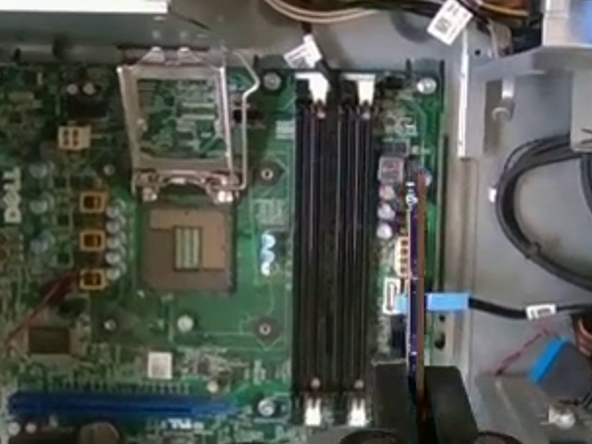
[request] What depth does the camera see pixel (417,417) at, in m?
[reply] around 0.152 metres
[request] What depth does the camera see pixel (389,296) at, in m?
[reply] around 0.363 metres
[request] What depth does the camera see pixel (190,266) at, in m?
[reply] around 0.374 metres
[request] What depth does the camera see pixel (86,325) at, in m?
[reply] around 0.383 metres
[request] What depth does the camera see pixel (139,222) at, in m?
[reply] around 0.373 metres
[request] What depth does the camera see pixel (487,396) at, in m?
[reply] around 0.357 metres
